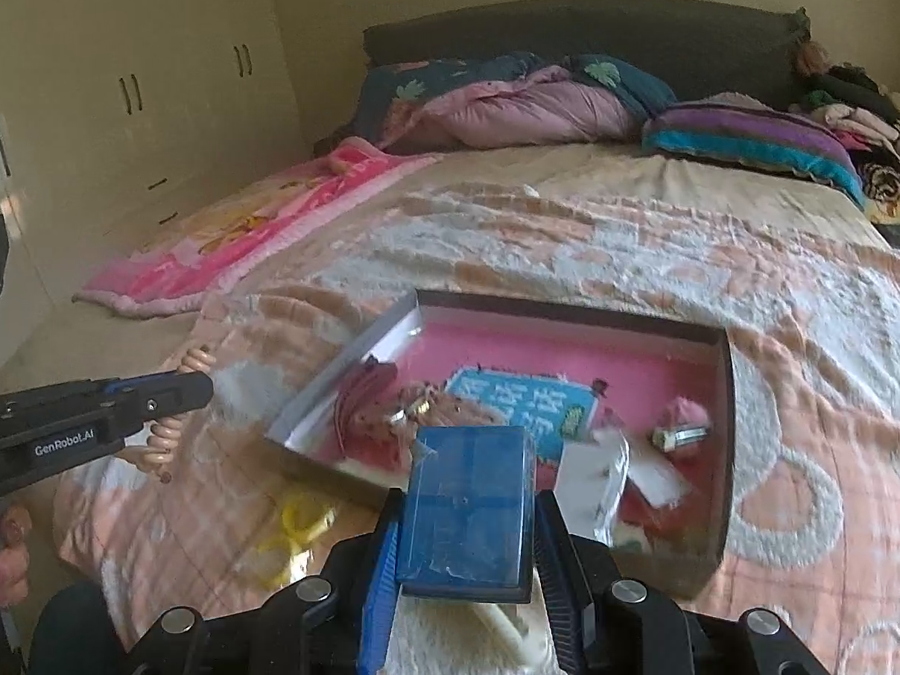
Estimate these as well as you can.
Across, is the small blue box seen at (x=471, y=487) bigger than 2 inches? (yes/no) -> no
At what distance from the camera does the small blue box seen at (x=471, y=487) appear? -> 4 inches
